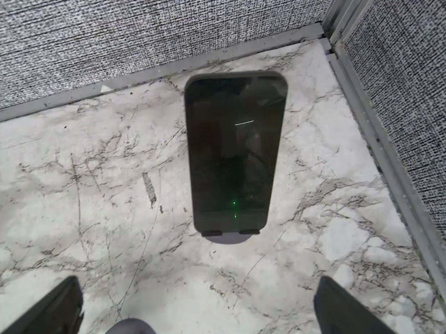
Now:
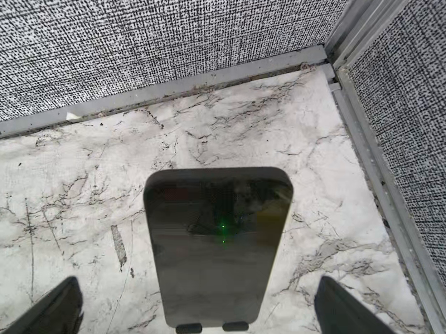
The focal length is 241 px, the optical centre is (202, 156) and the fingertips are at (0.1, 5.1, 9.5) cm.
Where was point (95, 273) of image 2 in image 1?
[131, 210]
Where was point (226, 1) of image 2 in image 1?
out of view
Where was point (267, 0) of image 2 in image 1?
out of view
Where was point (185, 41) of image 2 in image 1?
[201, 20]
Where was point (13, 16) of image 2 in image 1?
out of view
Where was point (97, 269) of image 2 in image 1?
[132, 207]
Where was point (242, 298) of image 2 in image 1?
[253, 207]
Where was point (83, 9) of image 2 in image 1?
out of view
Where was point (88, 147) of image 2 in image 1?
[121, 112]
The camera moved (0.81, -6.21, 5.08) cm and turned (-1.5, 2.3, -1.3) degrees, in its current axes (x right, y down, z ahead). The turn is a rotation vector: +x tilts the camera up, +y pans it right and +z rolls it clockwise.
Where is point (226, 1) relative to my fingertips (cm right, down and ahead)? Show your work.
Same point in image 1: out of view, so can't triangulate
Estimated depth ~ 24.4 cm
Right of the camera ~ 2.5 cm
Down from the camera ~ -14.7 cm
Offset = (right, down, depth) - fingertips = (2.5, -14.7, 24.4) - (0.1, 5.1, 9.5) = (2.4, -19.8, 14.9) cm
Between the fingers? no
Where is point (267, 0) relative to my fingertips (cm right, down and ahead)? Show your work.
Same point in image 1: out of view, so can't triangulate
Estimated depth ~ 25.5 cm
Right of the camera ~ 7.0 cm
Down from the camera ~ -15.5 cm
Offset = (right, down, depth) - fingertips = (7.0, -15.5, 25.5) - (0.1, 5.1, 9.5) = (6.9, -20.6, 16.0) cm
Between the fingers? no
